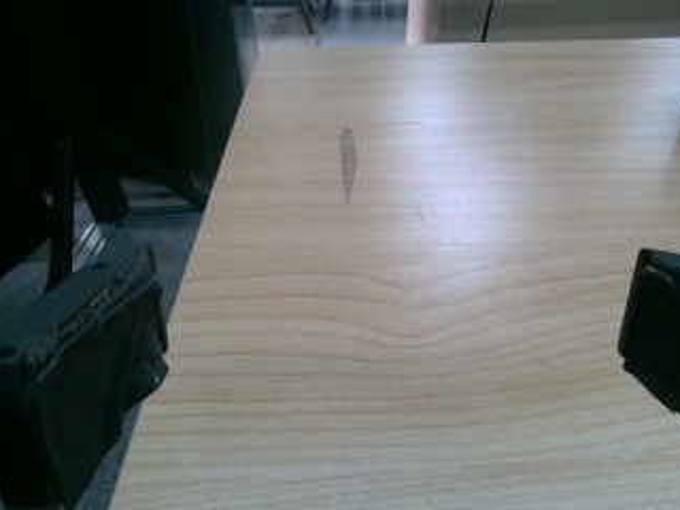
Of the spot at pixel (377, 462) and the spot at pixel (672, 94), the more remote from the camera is the spot at pixel (672, 94).
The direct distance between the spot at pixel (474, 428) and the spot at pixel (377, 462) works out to 3.1 cm.
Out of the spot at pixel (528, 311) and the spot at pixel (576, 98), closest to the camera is the spot at pixel (528, 311).
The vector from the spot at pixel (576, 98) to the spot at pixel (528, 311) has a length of 23.9 cm.
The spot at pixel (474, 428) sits 13.7 cm from the camera.
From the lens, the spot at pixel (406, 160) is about 26.8 cm away.
